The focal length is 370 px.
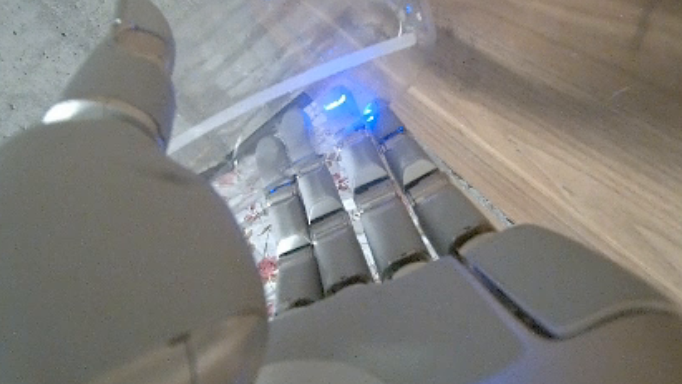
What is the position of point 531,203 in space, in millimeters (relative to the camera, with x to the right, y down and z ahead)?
(118, 7, 230)

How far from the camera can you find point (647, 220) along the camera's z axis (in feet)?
0.495

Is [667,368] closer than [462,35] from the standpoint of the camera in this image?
Yes

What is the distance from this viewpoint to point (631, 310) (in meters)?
0.060

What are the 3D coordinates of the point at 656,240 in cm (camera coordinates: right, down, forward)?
(13.0, 1.8, 15.4)

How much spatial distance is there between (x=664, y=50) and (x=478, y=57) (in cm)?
8.6

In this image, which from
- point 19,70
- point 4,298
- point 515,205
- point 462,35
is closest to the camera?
point 4,298

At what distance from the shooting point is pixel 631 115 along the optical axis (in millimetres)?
127

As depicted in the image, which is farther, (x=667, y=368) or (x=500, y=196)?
(x=500, y=196)

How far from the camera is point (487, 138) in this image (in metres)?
0.229

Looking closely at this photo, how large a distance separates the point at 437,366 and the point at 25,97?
34.75 inches

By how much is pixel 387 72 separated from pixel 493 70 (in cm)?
14.2

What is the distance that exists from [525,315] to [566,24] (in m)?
0.103

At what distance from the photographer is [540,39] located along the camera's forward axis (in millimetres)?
141

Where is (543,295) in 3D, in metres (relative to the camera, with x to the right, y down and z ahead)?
(0.036, 0.017, 0.066)

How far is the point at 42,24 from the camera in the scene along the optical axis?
637 millimetres

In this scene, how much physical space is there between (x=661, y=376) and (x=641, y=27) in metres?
0.093

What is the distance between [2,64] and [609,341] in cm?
88.4

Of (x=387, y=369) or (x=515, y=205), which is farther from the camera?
(x=515, y=205)

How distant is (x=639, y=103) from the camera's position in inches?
4.77

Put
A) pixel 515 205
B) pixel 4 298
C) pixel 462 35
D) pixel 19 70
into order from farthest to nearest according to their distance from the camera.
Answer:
pixel 19 70 > pixel 515 205 > pixel 462 35 > pixel 4 298

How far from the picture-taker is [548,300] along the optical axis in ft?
0.214

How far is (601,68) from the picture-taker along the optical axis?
0.125m
